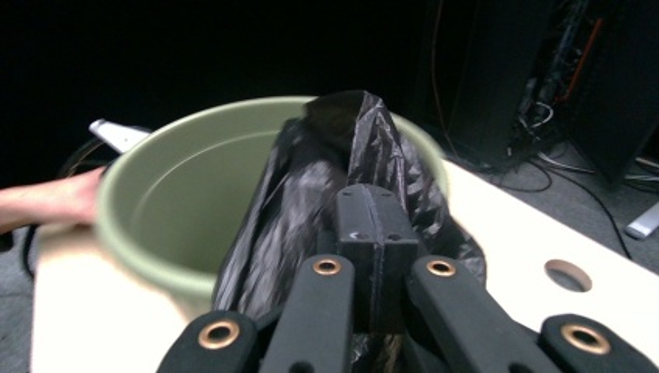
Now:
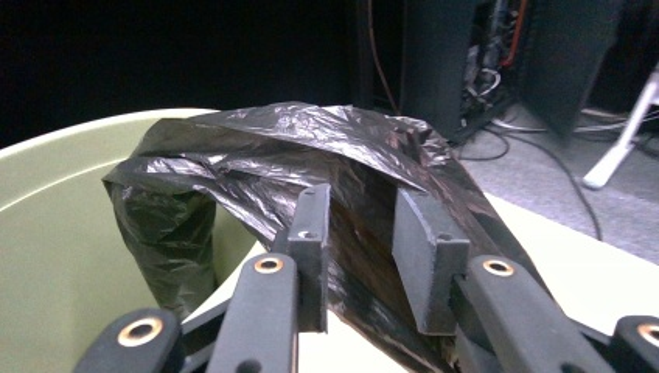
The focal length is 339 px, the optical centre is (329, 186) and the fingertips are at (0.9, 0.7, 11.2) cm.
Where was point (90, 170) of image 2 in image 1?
[238, 139]
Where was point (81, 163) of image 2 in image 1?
[234, 133]
